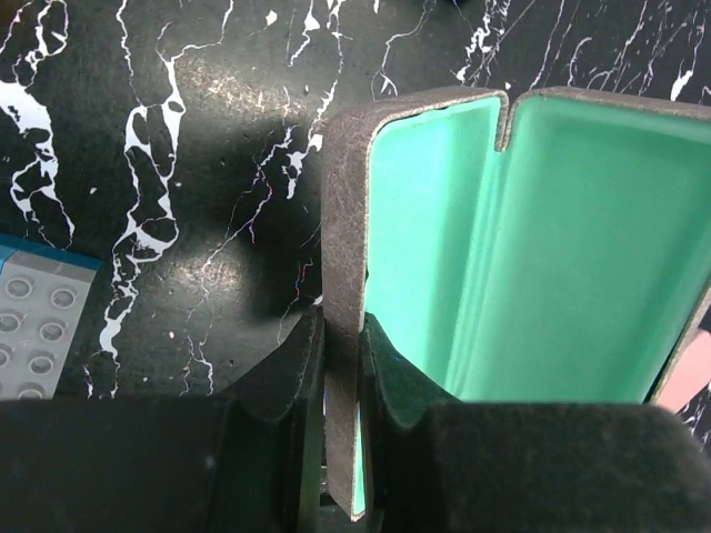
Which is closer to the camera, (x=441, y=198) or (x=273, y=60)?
(x=441, y=198)

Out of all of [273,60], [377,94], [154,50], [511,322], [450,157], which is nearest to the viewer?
[450,157]

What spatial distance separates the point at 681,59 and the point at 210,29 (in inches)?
13.73

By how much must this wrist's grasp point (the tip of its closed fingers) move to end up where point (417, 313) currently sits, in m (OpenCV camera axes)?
(0.028, -0.002, 0.016)

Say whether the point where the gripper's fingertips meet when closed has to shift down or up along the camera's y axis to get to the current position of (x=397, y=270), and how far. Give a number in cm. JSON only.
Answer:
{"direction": "up", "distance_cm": 1.8}

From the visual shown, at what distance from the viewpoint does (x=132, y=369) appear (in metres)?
0.241

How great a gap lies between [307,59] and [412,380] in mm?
198

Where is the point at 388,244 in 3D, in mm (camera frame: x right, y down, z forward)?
(13, -8, 136)

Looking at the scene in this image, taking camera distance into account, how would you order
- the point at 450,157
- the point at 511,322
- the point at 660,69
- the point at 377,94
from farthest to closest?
the point at 660,69 → the point at 377,94 → the point at 511,322 → the point at 450,157

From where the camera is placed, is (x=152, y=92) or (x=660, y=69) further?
(x=660, y=69)

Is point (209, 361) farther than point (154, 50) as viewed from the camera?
Yes

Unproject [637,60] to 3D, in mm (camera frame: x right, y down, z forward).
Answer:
(212, -154, 315)

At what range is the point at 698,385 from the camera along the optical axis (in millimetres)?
419

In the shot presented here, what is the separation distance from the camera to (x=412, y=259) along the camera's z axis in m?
0.147

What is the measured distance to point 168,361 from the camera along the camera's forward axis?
24.7 centimetres

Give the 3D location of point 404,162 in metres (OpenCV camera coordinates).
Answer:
(0.016, -0.031, 0.124)

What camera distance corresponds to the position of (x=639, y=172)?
122 millimetres

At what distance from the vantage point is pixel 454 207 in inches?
5.89

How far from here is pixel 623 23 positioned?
0.301m

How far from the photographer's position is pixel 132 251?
224 mm

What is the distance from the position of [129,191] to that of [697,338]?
18.88 inches

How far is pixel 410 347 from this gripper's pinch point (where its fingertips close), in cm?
3.8

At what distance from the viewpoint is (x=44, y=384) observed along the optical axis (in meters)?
0.189

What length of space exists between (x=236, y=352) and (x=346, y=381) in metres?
0.148

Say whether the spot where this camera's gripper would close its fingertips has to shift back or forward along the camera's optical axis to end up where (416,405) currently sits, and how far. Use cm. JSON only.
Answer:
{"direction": "back", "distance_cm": 7.6}

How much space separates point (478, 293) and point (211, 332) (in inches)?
6.10

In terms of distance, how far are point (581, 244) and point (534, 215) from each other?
18 millimetres
